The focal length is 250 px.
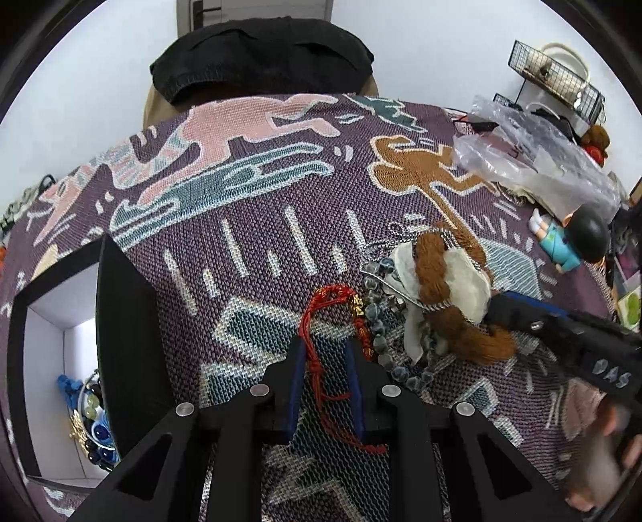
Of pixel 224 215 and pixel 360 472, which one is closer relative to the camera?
pixel 360 472

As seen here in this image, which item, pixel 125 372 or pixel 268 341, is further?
pixel 268 341

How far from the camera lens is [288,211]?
182 millimetres

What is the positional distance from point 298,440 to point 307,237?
0.126 meters

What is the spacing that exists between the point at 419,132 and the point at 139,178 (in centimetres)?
36.7

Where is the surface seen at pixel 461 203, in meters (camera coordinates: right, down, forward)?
(0.139, -0.076, 0.212)

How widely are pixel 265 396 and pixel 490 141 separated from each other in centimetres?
36.9

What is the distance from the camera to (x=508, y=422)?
10.8cm

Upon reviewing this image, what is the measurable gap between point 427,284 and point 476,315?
0.114 ft

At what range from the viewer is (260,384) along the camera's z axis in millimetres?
78

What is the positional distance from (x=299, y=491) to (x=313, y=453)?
0.077 ft

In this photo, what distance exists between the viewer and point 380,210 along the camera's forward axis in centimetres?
19.1

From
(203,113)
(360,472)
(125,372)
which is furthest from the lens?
(203,113)

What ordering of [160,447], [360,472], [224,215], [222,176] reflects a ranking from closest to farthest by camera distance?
[160,447] < [360,472] < [224,215] < [222,176]

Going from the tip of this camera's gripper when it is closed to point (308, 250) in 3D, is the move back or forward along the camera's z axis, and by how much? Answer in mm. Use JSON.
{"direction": "forward", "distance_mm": 33}

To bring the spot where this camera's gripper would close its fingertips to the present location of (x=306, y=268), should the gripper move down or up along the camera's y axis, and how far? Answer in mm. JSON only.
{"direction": "up", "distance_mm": 42}

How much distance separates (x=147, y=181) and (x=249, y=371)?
0.221 meters

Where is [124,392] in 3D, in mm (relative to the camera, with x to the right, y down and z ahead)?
(-74, 42, 62)

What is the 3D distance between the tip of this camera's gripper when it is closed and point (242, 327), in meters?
0.046

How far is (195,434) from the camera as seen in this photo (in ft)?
0.180

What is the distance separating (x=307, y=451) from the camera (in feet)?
0.332

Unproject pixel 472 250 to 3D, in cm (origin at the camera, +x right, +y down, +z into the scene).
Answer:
(12.5, -2.4, 18.0)

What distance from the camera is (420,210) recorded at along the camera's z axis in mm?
197

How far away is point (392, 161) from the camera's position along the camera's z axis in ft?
0.768

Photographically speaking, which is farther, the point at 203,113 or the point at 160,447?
the point at 203,113

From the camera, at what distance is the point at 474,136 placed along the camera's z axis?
0.244 meters

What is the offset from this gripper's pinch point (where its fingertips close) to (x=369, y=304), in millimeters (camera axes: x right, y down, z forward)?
(28, -20, 14)
